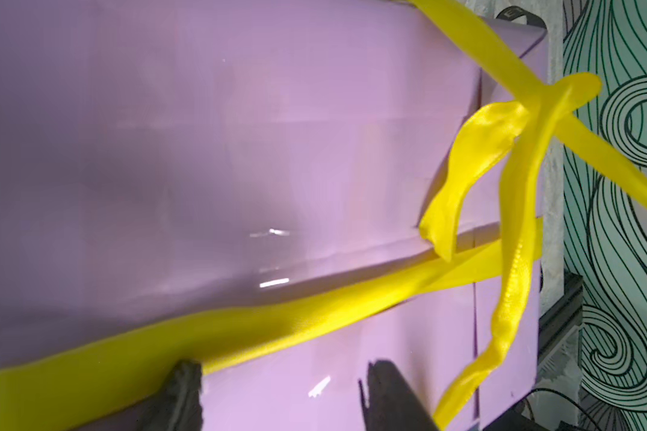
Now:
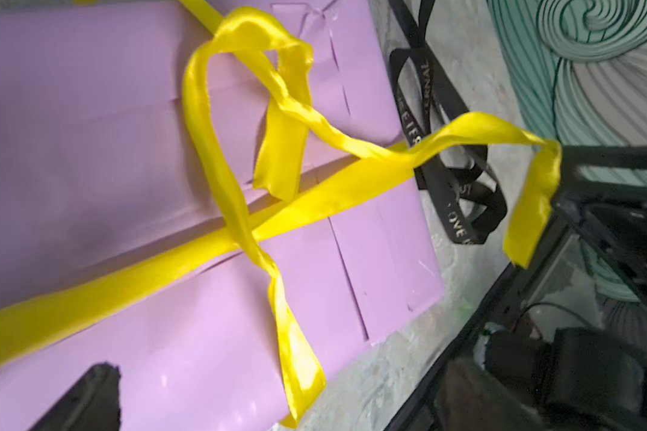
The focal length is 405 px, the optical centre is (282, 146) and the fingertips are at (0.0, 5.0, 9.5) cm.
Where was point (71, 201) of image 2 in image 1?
[277, 208]
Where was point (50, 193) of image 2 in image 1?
[261, 193]
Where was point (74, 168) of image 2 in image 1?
[285, 171]
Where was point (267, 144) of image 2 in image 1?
[449, 191]
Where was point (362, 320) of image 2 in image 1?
[477, 397]
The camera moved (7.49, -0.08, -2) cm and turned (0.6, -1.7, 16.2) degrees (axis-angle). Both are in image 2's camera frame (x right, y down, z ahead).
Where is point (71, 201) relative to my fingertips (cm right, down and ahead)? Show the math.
Same point in image 1: (277, 208)
Lens distortion: small
Corrected for the turn = (277, 208) rotated by (-0.6, 1.7, -16.2) degrees = (307, 210)
Shift in x = 307 − 71 = 236 px
Pixels from centre = 307 − 282 = 25 px
Depth = (focal length × move right − pixels from centre × move ahead) / shift = (405 × 7.49 − 25 × (-2)) / 236 = (3033.45 − (-50)) / 236 = 3083.45 / 236 = 13.1 cm
Right of the camera = (x − centre x) × depth / focal length = (71 − 282) × 13.1 / 405 = -6.8 cm
Down from the camera = (y − centre y) × depth / focal length = (201 − 146) × 13.1 / 405 = 1.8 cm
From the fingertips = (right, down, depth) − fingertips = (-6.8, 1.8, 13.1) − (0.0, 5.0, 9.5) = (-6.8, -3.2, 3.6) cm
Is that point where the fingertips would close? no
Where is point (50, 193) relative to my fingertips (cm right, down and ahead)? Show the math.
Same point in image 1: (261, 193)
Lens distortion: small
Corrected for the turn = (261, 193) rotated by (-0.6, 1.7, -16.2) degrees = (287, 200)
Shift in x = 287 − 50 = 237 px
Pixels from centre = 287 − 282 = 5 px
Depth = (focal length × move right − pixels from centre × move ahead) / shift = (405 × 7.49 − 5 × (-2)) / 237 = (3033.45 − (-10)) / 237 = 3043.45 / 237 = 12.8 cm
Right of the camera = (x − centre x) × depth / focal length = (50 − 282) × 12.8 / 405 = -7.3 cm
Down from the camera = (y − centre y) × depth / focal length = (193 − 146) × 12.8 / 405 = 1.5 cm
From the fingertips = (right, down, depth) − fingertips = (-7.3, 1.5, 12.8) − (0.0, 5.0, 9.5) = (-7.3, -3.5, 3.3) cm
Is that point where the fingertips would close? no
